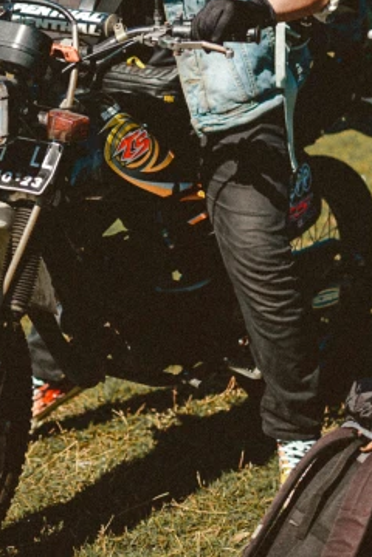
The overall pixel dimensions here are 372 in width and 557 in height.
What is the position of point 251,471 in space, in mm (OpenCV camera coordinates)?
(200, 589, 3654)

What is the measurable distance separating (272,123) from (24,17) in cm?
73

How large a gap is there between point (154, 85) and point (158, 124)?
8.1 inches

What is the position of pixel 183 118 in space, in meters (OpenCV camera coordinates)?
(-0.01, -0.44, 3.20)

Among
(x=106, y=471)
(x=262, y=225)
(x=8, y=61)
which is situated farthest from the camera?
(x=106, y=471)

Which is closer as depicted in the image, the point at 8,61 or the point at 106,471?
the point at 8,61

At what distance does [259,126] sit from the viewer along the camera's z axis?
3091mm

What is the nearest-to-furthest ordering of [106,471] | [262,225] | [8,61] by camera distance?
[8,61] < [262,225] < [106,471]

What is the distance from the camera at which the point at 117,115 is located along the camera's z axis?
2982mm

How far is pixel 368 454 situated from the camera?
110 inches

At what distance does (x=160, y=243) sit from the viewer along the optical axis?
3.35 meters

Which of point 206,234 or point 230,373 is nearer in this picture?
point 206,234

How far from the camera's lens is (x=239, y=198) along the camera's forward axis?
3.10 meters

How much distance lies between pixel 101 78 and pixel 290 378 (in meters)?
1.00

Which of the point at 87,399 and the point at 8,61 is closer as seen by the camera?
the point at 8,61

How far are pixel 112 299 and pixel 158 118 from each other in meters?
0.52

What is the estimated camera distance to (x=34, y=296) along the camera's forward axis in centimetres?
310

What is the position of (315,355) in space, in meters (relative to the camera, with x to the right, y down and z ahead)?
(0.36, 0.21, 3.33)

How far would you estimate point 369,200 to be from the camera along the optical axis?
4.03 metres

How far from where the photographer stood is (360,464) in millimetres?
2776

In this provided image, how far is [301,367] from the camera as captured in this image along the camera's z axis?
325 centimetres

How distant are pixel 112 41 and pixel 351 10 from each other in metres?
0.92

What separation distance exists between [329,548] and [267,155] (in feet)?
3.40
